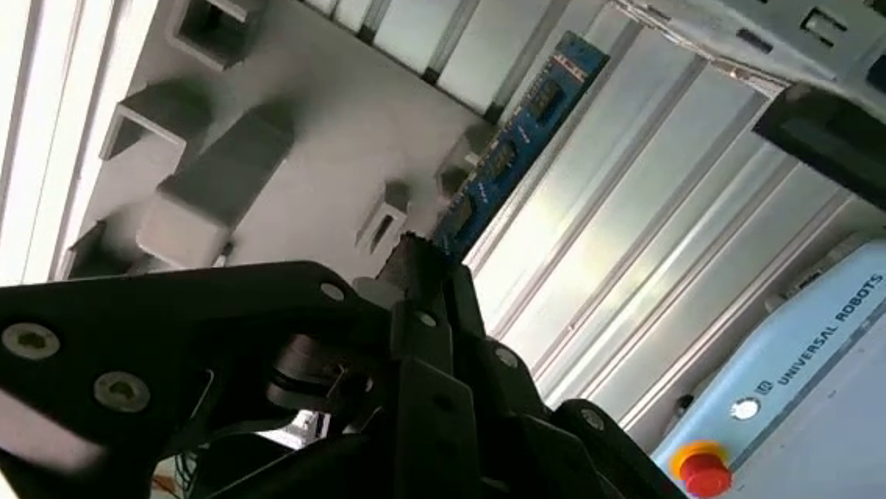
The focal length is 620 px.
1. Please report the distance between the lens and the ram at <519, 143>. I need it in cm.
Around 15.0 centimeters
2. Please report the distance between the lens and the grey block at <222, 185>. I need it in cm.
Around 25.5 centimeters
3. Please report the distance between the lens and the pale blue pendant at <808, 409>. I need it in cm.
Around 38.8 centimeters
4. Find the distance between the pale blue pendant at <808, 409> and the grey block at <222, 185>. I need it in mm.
Around 377 millimeters
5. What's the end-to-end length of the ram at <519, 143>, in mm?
Around 58 millimeters
